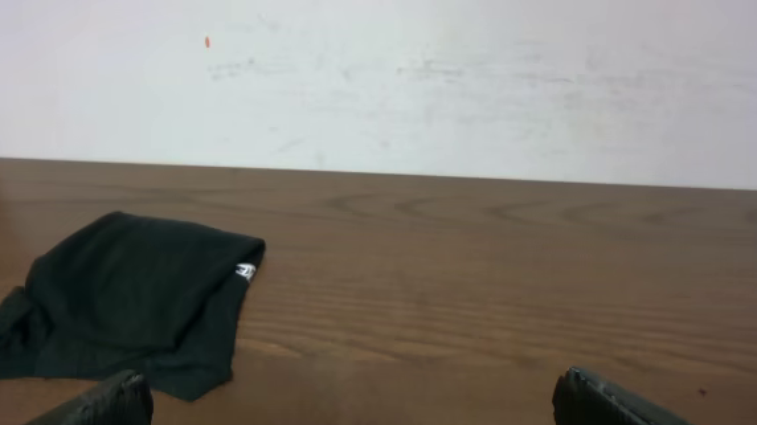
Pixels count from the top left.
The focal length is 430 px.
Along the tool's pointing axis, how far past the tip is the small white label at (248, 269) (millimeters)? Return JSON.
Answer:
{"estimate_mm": 267}
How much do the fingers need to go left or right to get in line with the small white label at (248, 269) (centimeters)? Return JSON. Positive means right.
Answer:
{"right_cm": -9.8}
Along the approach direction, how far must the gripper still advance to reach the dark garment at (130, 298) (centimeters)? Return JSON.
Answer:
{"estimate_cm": 20.1}
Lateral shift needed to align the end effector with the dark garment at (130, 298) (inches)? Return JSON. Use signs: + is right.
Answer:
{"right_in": -6.8}
